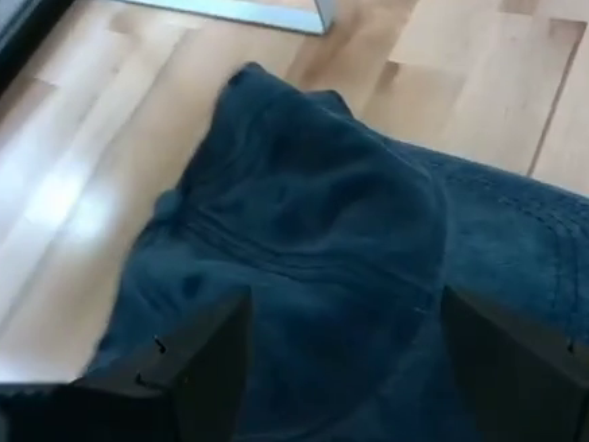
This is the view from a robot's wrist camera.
more distant of the blue hat at x=384, y=275 / the spot at pixel x=173, y=224	spot at pixel x=173, y=224
the spot at pixel x=216, y=334 camera depth (centimeters)	8
the spot at pixel x=337, y=196 depth (centimeters)	16
the spot at pixel x=568, y=307 depth from viewpoint (centimeters)	12
the spot at pixel x=107, y=295/the spot at pixel x=298, y=204 farther from lens	spot at pixel x=107, y=295
